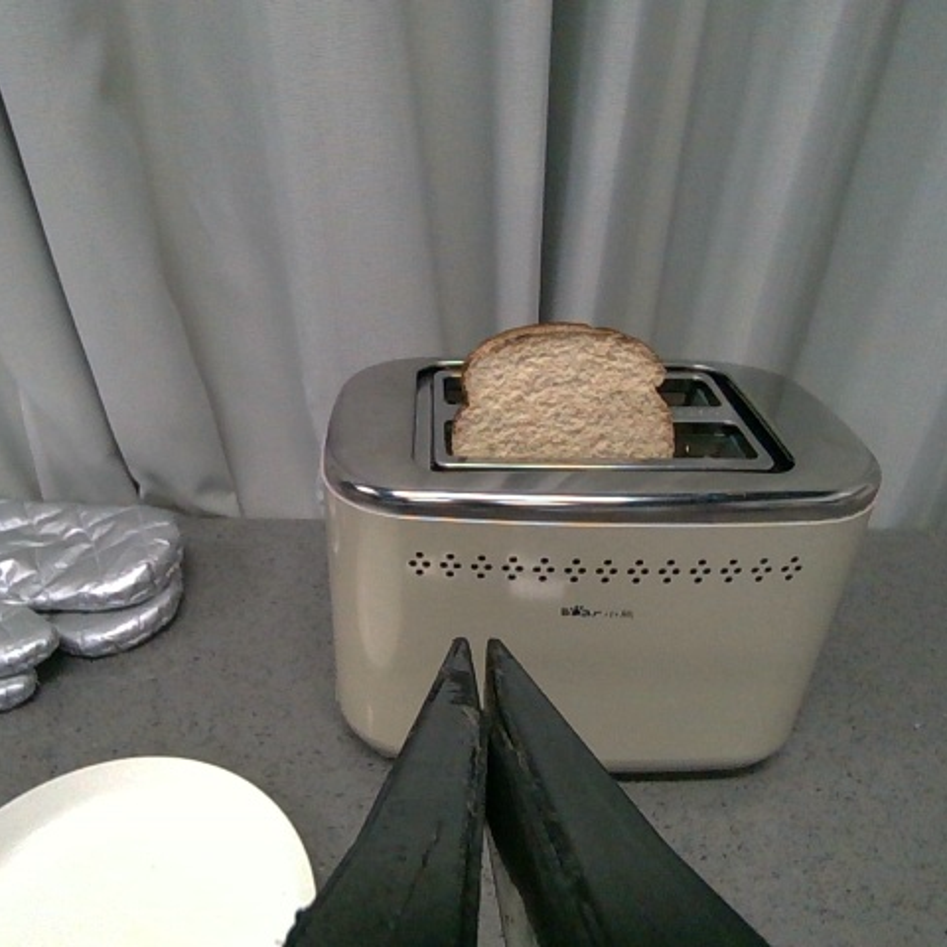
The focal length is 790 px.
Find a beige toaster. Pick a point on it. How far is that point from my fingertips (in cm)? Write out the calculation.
Where the fingertips would meet: at (453, 659), depth ~ 10.0 cm
Beige toaster: at (598, 573), depth ~ 33.7 cm
Forward = object depth - fingertip depth = 33.7 - 10.0 = 23.7 cm
Right of the fingertips ~ 8.1 cm
Down from the fingertips ~ 1.6 cm
Distance = sqrt(forward**2 + right**2 + down**2) = sqrt(23.7**2 + 8.1**2 + 1.6**2) = 25.1 cm
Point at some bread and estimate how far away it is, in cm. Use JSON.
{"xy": [567, 395], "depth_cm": 35.4}
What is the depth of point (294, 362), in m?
0.58
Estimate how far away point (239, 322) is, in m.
0.58
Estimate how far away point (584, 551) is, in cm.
33.0
